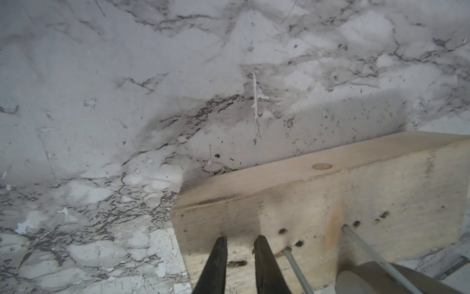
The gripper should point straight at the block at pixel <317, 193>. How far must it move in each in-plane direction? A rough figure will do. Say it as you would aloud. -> right: five centimetres, up: three centimetres
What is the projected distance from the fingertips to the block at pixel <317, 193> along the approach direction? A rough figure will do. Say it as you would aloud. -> one centimetre
